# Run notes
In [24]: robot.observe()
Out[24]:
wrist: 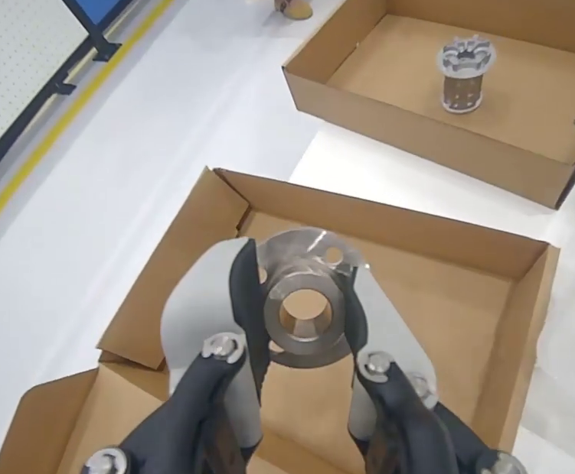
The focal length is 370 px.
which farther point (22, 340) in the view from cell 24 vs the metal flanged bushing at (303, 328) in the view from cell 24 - point (22, 340) in the view from cell 24
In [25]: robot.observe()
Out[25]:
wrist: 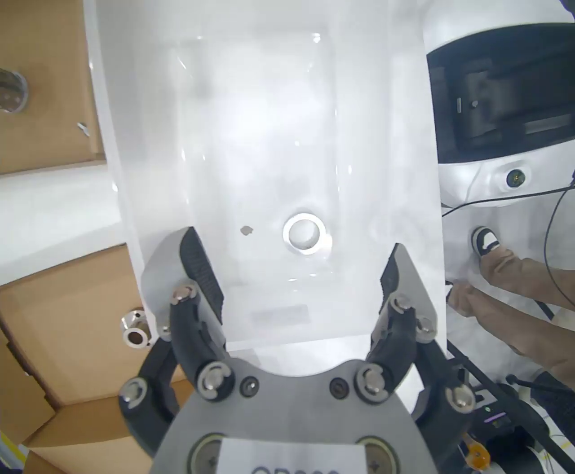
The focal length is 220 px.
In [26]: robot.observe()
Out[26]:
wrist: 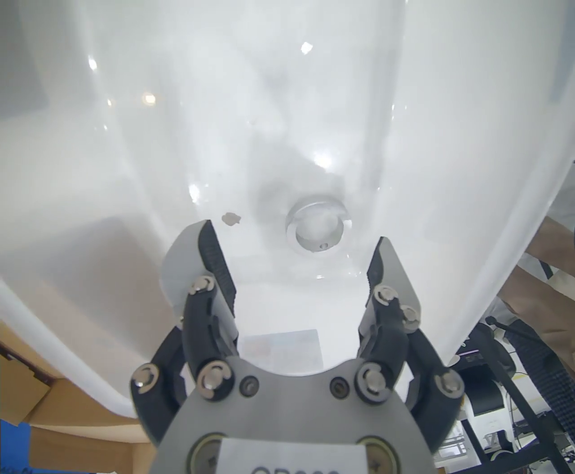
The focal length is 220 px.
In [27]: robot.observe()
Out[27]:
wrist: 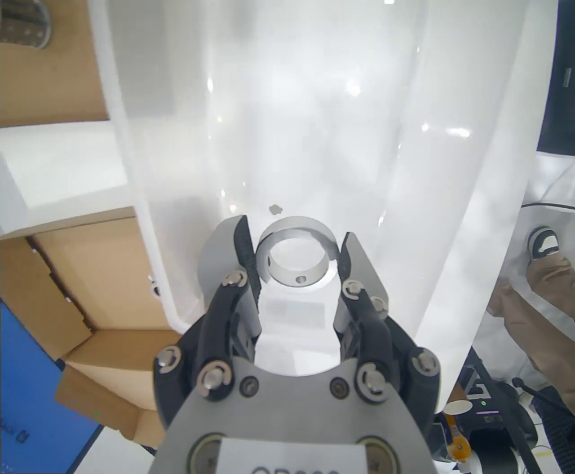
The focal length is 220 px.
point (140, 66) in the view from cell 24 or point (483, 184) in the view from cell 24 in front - point (483, 184) in the view from cell 24
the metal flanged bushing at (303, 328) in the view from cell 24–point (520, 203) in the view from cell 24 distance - 30.0 centimeters
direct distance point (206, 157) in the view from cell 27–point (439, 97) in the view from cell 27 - 21.0 centimeters
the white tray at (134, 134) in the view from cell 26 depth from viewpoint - 13.0 centimeters
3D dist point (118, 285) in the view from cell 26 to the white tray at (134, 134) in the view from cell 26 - 9.6 centimeters
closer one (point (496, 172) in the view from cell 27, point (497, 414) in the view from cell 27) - point (496, 172) in the view from cell 27
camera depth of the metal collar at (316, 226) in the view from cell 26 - 17.9 centimeters
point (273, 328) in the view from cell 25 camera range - 29.1 centimeters
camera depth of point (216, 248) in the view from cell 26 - 11.7 centimeters
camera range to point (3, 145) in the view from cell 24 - 150.8 centimeters
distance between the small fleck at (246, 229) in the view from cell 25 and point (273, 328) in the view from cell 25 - 14.0 centimeters
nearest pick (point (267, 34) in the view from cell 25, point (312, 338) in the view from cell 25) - point (267, 34) in the view from cell 25
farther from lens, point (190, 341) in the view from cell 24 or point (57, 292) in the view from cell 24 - point (57, 292) in the view from cell 24
